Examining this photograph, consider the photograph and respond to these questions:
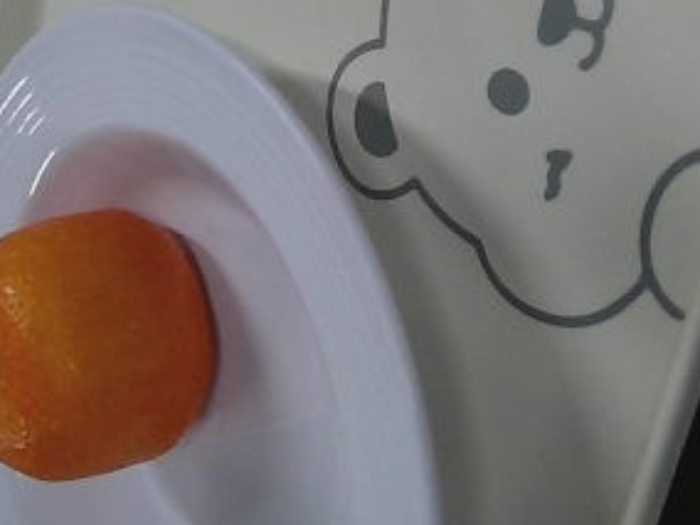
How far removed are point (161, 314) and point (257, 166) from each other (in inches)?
2.53

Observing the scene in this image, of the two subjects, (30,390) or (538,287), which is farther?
(30,390)

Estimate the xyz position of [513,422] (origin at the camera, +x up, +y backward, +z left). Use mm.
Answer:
(-32, -237, -33)

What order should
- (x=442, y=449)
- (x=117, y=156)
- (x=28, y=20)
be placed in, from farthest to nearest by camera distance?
1. (x=28, y=20)
2. (x=117, y=156)
3. (x=442, y=449)

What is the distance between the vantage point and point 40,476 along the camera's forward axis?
292 millimetres

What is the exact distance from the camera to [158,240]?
0.998 ft

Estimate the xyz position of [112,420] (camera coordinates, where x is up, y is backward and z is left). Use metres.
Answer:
(-0.040, -0.288, 0.060)

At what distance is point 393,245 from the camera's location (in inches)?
10.11

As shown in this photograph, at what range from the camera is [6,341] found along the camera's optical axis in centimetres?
28.0

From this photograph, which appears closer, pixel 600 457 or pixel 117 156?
pixel 600 457

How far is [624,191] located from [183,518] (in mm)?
180

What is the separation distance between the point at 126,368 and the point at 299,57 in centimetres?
8.9

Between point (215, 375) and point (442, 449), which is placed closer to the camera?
point (442, 449)

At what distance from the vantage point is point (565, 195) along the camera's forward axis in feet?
0.72

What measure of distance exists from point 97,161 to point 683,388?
0.572 feet

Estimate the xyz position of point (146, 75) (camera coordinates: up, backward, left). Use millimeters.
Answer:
(45, -272, 49)

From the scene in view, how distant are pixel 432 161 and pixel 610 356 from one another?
57 millimetres

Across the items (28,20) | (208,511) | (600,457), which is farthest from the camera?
(28,20)

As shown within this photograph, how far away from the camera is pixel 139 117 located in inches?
11.02

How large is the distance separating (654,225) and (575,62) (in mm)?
34

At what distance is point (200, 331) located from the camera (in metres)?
0.30

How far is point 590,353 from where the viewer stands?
0.725ft

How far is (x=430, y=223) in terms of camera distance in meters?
0.25
